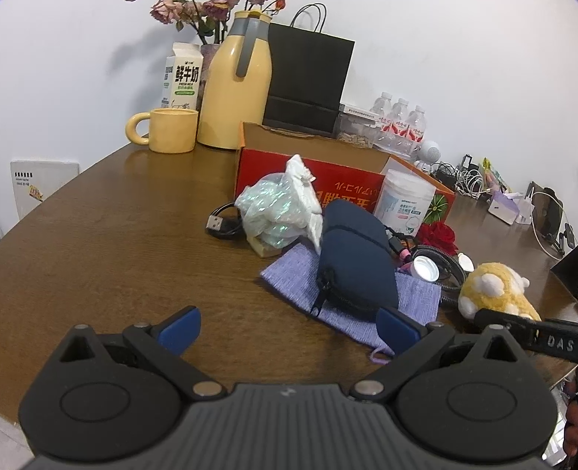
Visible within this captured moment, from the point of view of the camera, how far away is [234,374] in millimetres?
141

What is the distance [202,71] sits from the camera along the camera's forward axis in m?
0.558

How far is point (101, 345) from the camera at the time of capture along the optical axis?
0.228 feet

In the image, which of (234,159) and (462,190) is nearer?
(234,159)

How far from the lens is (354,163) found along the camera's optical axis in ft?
1.825

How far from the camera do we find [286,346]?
0.552 feet

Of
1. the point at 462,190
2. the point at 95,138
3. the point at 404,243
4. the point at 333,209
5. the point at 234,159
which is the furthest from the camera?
the point at 462,190

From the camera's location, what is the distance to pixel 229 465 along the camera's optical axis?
0.114 feet

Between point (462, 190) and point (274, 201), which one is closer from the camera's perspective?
point (274, 201)

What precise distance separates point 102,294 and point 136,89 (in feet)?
2.517

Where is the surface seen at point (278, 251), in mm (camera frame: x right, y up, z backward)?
(-10, -14, -250)

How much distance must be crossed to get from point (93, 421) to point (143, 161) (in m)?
0.451

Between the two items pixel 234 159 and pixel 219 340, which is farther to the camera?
pixel 234 159

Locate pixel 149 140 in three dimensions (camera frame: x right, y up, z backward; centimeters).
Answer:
(-26.7, 18.2, -45.9)

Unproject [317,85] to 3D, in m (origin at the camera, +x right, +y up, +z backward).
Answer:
(0.071, 0.377, -0.625)

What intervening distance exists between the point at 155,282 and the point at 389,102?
807 mm

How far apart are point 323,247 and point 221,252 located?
9.0 centimetres

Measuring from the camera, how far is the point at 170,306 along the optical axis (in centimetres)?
17.3

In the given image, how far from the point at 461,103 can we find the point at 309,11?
598 millimetres

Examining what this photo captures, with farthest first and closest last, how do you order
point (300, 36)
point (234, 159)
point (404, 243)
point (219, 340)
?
point (300, 36)
point (234, 159)
point (404, 243)
point (219, 340)

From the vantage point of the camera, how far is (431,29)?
623 millimetres

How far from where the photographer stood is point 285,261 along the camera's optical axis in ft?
0.732

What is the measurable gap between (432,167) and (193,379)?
0.974 metres
